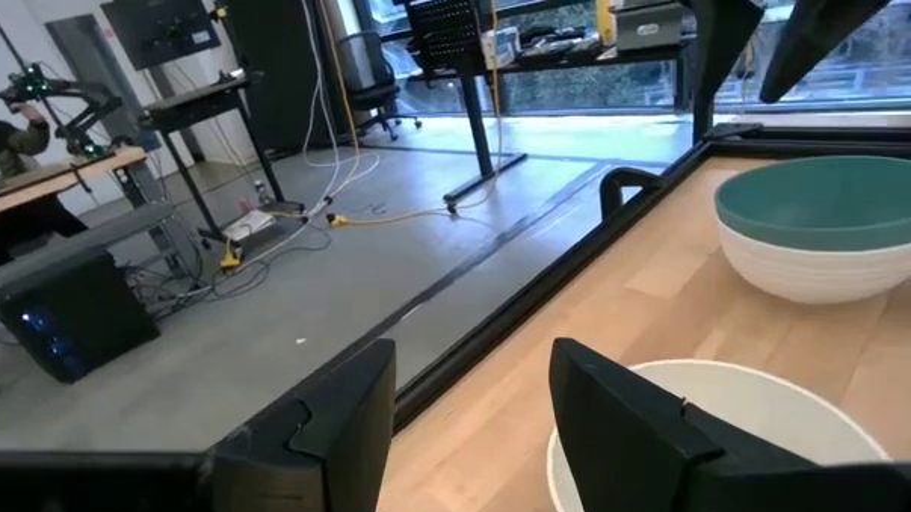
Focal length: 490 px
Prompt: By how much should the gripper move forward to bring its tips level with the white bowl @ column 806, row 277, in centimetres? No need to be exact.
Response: ~26 cm.

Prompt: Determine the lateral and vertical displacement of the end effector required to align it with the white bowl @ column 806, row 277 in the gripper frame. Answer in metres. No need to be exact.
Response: Right: 0.28 m; down: 0.07 m.

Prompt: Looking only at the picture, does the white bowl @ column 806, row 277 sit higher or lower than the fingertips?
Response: Higher.

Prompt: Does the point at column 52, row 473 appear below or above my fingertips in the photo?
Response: Below.

